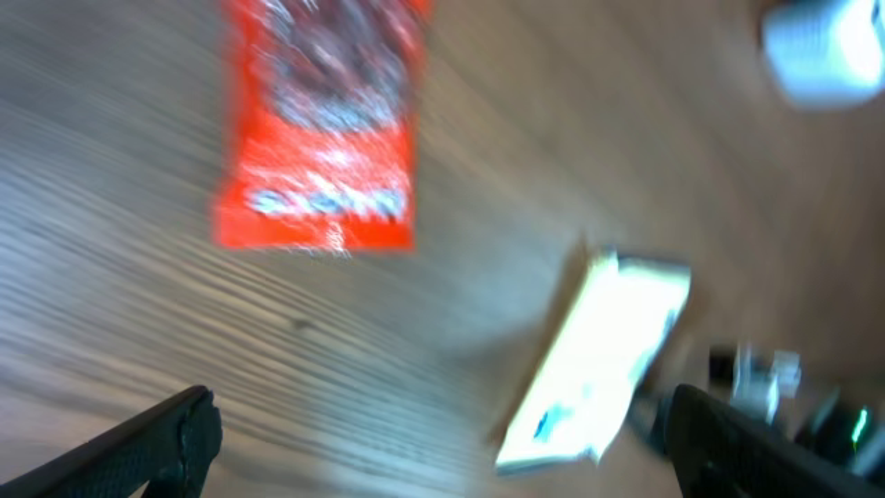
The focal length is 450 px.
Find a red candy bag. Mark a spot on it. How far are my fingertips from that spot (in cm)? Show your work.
Where the fingertips would meet: at (439, 408), depth ~ 9.5 cm
Red candy bag: at (327, 53), depth ~ 21.5 cm
Ahead = object depth - fingertip depth = 21.5 - 9.5 = 12.0 cm
Right of the fingertips ~ -5.5 cm
Down from the fingertips ~ -12.8 cm
Straight-line distance = sqrt(ahead**2 + right**2 + down**2) = sqrt(12.0**2 + (-5.5)**2 + (-12.8)**2) = 18.4 cm
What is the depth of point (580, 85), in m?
0.315
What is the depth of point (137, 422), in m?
0.075
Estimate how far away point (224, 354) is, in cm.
28.4
